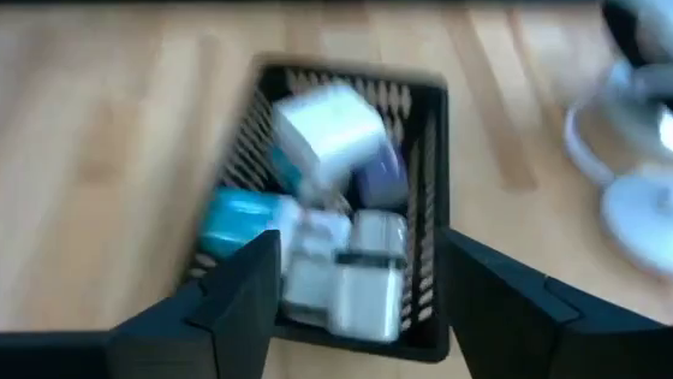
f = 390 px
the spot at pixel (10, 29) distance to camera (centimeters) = 31.4
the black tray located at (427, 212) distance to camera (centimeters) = 19.0
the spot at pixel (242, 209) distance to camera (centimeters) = 16.8
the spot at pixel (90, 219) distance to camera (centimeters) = 22.6
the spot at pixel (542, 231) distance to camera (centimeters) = 23.5
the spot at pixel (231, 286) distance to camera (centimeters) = 7.1
